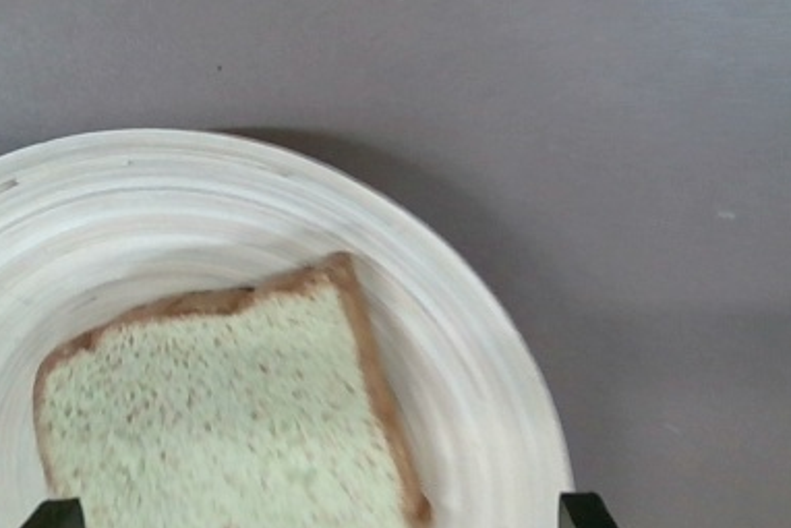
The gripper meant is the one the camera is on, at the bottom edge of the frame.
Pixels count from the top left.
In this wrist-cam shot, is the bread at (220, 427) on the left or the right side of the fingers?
left
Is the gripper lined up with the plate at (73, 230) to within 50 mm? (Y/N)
N
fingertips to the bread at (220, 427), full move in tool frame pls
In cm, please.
left by 4.7 cm / down by 3.5 cm / forward by 13.7 cm
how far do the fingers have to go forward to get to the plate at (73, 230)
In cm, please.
13.7 cm
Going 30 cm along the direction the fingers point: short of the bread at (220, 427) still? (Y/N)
N
